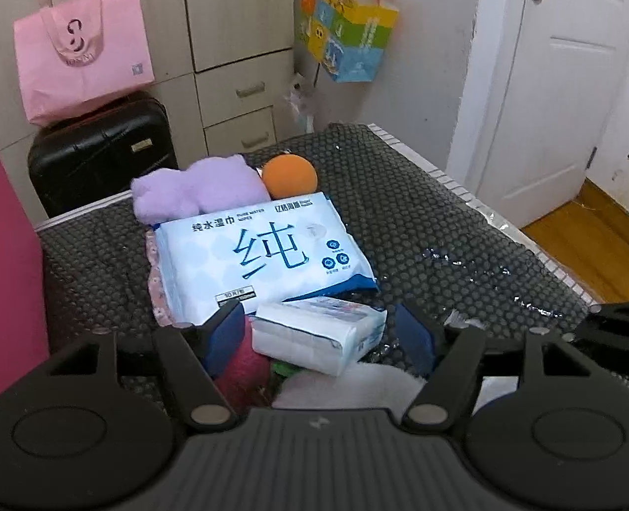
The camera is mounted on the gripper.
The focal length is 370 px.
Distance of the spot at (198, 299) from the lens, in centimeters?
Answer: ~19.4 cm
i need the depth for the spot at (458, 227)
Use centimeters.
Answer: ~28.2 cm
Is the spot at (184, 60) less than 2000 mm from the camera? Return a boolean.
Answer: true
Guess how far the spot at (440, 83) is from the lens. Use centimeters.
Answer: ~66.4 cm
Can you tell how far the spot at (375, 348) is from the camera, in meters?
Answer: ~0.212 m
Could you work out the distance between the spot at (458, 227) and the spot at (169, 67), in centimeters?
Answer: ~91.1 cm
